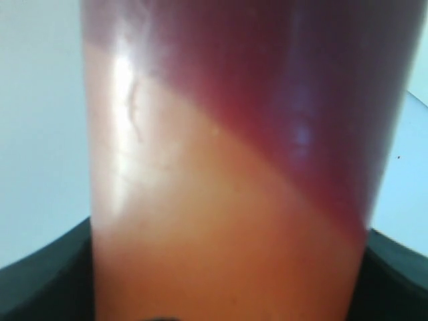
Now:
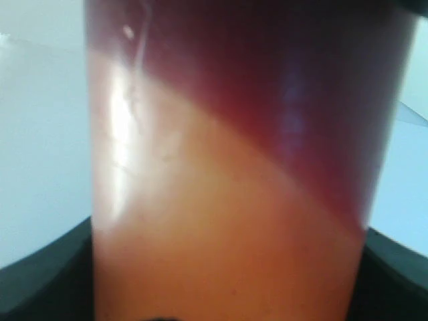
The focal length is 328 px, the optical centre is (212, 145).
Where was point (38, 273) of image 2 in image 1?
on the gripper
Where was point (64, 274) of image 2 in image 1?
on the gripper
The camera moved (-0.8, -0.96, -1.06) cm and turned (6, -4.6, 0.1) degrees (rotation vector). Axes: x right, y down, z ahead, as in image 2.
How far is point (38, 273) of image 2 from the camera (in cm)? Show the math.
Same point in image 1: it moves with the camera, so can't triangulate
Depth by eye ≈ 7.2 cm
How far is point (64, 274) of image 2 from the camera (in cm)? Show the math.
Same point in image 1: it moves with the camera, so can't triangulate
Depth by eye ≈ 7.4 cm
